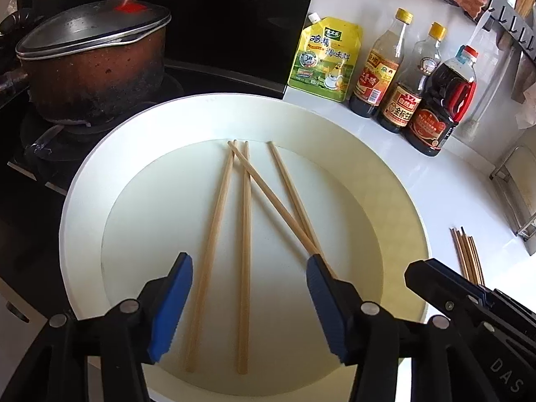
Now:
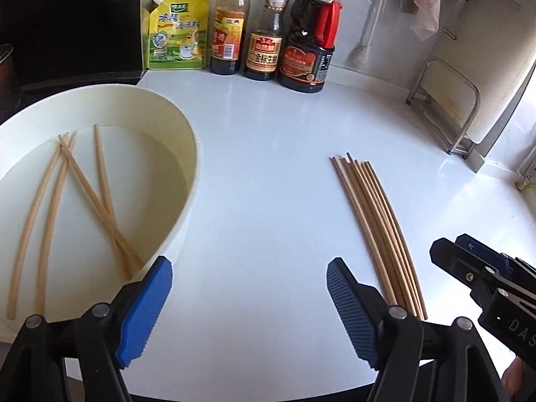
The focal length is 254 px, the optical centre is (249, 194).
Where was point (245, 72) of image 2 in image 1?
[379, 118]
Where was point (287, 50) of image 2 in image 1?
[422, 111]
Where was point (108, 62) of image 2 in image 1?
[251, 65]
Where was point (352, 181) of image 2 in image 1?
[464, 253]
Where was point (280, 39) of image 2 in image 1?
[419, 100]
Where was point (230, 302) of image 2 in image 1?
hidden
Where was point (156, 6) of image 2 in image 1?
[310, 24]
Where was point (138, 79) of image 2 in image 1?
[282, 94]
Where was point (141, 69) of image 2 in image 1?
[284, 84]
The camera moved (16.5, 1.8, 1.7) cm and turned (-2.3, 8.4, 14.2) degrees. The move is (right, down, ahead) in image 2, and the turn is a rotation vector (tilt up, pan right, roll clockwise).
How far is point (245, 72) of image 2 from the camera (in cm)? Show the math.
Match in image 1: (379, 118)
Lens distortion: too large to triangulate
Depth by eye ≈ 47.8 cm
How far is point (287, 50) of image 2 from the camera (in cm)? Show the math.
Match in image 1: (422, 111)
Lens distortion: too large to triangulate
Depth by eye ≈ 42.9 cm
